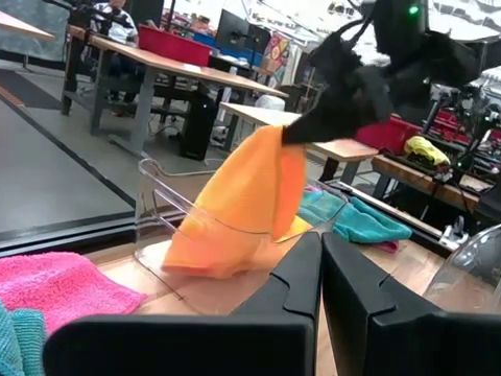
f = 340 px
Question: To get the pink towel at (x=50, y=282) more centred, should the arm rotate the camera a bit left?
Answer: yes

Question: To centre the pink towel at (x=50, y=282) in the photo, should the camera be panned left or right?
Answer: left

